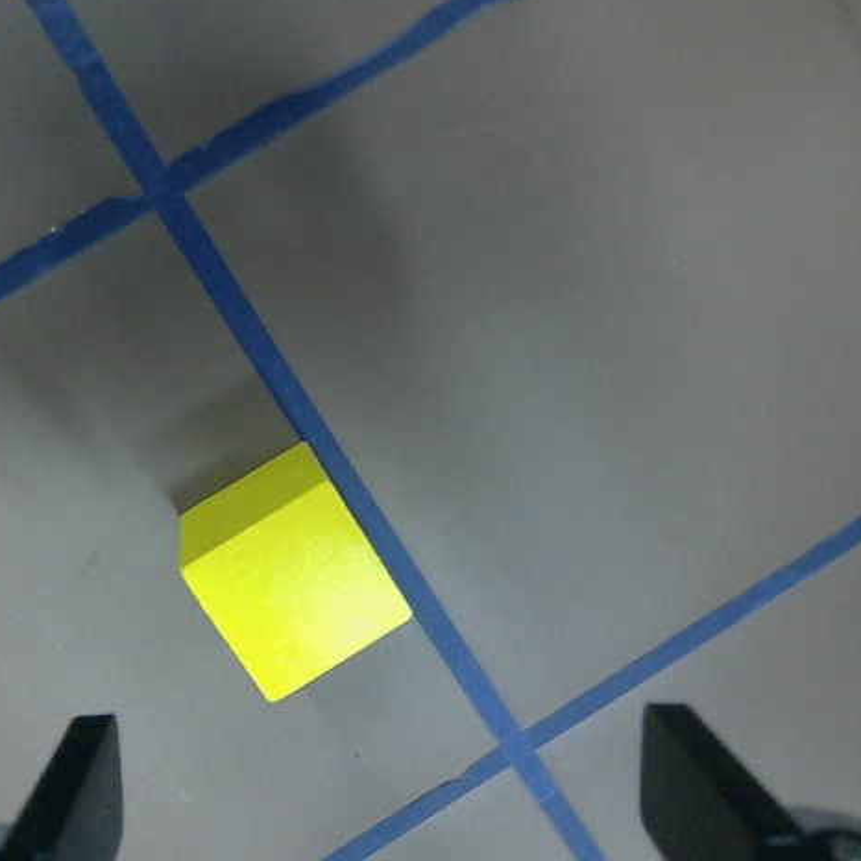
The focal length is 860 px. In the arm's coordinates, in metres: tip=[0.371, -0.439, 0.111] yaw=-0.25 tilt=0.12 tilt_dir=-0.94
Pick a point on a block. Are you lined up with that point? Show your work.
Block: pixel (279, 566)
Going straight down, the gripper lands at: (326, 570)
Error right in the picture ≈ -0.013 m
Error up in the picture ≈ 0.002 m
Picture right, in the arm's axes = (cos(yaw), sin(yaw)) = (cos(-0.25), sin(-0.25)) = (0.969, -0.247)
Picture up, in the arm's axes = (-sin(yaw), cos(yaw)) = (0.247, 0.969)
Move = error right × picture right + error up × picture up = -0.013 × (0.969, -0.247) + 0.002 × (0.247, 0.969) = (-0.012, 0.005) m
Target = tip + move = (0.371, -0.439) + (-0.012, 0.005) = (0.359, -0.434) m
Distance to move = √((-0.012)² + 0.005²) = 0.013 m
Lined up (within 0.02 m)? 0.013 < 0.02, so yes
